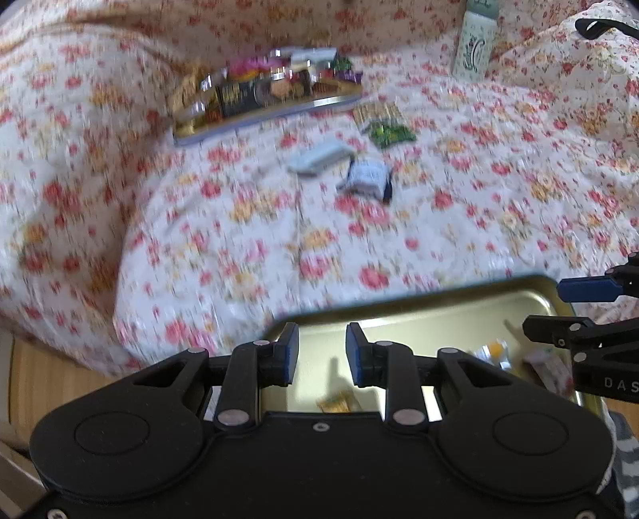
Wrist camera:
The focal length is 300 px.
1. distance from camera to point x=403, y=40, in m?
It's about 0.465 m away.
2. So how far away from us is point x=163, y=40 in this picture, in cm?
That's 36.5 cm.
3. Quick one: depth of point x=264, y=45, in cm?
Its depth is about 45.8 cm.
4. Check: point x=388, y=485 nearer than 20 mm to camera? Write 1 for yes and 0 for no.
0
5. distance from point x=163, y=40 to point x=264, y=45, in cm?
About 19.7 cm.
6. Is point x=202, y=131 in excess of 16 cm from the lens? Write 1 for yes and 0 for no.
1
